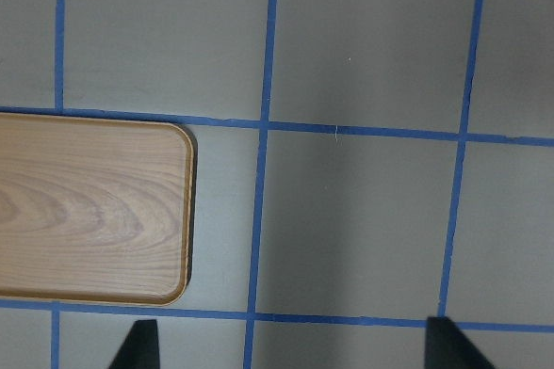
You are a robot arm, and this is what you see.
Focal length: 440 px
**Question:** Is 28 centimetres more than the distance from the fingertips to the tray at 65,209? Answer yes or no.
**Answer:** No

